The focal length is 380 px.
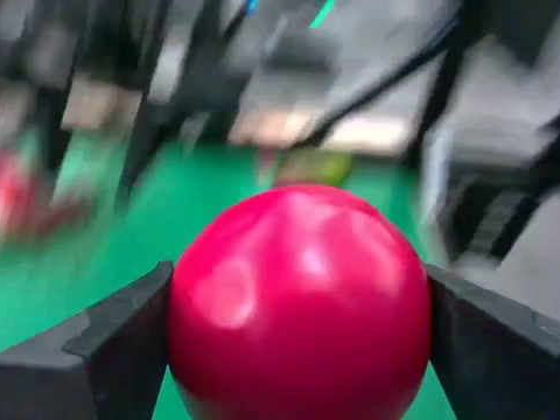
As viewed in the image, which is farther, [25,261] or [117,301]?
[25,261]

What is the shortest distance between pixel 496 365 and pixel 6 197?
1.907ft

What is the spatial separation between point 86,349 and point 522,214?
76.8 cm

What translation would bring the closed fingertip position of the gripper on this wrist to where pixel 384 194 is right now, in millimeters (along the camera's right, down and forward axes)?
(167, -46, 524)

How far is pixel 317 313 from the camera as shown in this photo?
0.257ft

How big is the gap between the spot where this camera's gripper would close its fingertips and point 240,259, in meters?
0.030

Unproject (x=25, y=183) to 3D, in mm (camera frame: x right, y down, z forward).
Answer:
(-354, -36, 504)

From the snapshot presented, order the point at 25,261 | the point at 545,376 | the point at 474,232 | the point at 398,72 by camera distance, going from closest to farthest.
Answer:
the point at 545,376 < the point at 25,261 < the point at 398,72 < the point at 474,232

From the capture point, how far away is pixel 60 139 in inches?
10.41

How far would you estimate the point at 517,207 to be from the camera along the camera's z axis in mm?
672

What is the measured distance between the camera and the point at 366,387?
0.080 metres

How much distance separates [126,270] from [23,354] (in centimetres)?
44.2

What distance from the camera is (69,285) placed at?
0.440 metres

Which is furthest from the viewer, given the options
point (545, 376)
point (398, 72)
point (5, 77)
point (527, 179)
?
point (527, 179)

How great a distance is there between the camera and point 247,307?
0.079 m

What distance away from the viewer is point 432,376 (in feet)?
1.278

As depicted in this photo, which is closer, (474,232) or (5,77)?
(5,77)

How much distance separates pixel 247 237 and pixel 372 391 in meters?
0.043

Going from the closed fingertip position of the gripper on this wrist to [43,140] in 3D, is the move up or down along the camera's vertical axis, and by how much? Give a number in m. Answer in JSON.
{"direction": "up", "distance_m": 0.068}

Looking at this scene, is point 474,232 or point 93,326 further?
point 474,232

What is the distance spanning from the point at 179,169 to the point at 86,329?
1.995 ft

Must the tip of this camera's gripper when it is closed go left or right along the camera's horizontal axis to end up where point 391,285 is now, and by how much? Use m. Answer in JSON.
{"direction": "right", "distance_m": 0.020}

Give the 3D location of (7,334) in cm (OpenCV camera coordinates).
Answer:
(-29.1, 13.3, 38.4)

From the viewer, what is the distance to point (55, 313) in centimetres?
40.8

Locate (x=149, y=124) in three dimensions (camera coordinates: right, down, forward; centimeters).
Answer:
(-8.9, -5.8, 25.3)

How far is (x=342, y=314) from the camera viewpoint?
0.259 feet

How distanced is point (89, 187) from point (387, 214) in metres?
0.473
